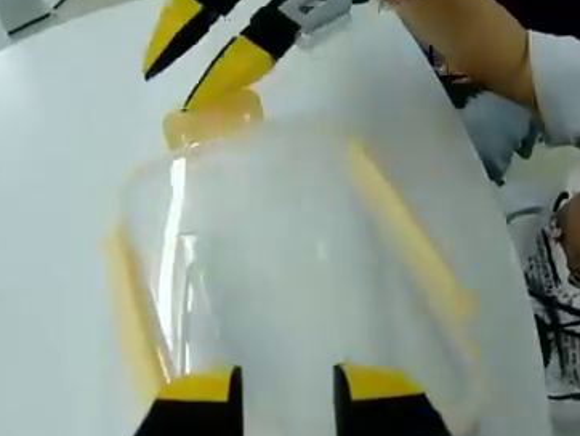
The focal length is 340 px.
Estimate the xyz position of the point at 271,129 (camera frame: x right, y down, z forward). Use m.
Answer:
(-0.017, -0.084, 0.311)

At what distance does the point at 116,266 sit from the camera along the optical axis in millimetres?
245

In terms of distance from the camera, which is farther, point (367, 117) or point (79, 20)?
point (79, 20)

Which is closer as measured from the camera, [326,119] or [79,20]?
[326,119]

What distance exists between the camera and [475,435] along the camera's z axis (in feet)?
0.56

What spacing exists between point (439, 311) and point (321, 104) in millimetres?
222

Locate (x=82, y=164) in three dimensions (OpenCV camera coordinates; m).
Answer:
(-0.218, -0.055, 0.305)

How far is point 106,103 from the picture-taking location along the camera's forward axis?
0.35 meters

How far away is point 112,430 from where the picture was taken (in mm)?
180

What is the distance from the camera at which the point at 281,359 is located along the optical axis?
8.18 inches

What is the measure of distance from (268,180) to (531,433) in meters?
0.30

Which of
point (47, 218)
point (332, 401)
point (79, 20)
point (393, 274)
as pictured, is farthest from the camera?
point (79, 20)

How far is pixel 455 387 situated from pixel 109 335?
250 millimetres

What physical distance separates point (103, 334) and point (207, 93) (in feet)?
0.62

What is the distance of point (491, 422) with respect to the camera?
172 mm

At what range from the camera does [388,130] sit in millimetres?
304

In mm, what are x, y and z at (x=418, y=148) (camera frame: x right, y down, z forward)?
(119, -64, 292)

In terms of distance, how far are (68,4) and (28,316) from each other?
4309 millimetres

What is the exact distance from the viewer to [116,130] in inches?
12.83

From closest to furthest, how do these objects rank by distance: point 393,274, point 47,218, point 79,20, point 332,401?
point 332,401
point 393,274
point 47,218
point 79,20

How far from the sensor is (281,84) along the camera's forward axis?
34.4cm

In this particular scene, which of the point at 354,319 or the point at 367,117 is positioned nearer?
the point at 354,319
